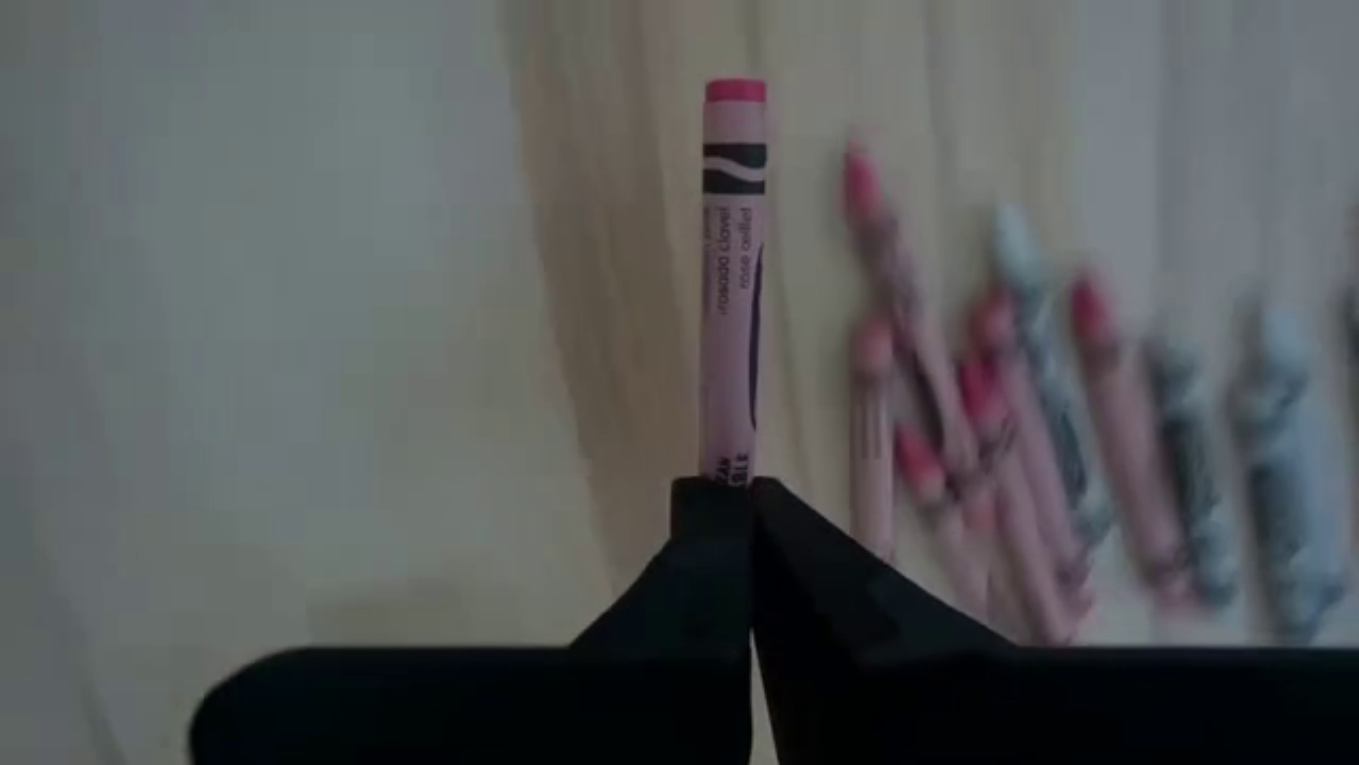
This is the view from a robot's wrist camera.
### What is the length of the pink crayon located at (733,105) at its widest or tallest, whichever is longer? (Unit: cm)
About 5.5 cm

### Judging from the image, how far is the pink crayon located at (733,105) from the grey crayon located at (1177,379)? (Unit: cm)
About 14.6 cm

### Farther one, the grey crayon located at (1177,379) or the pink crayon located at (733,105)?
The grey crayon

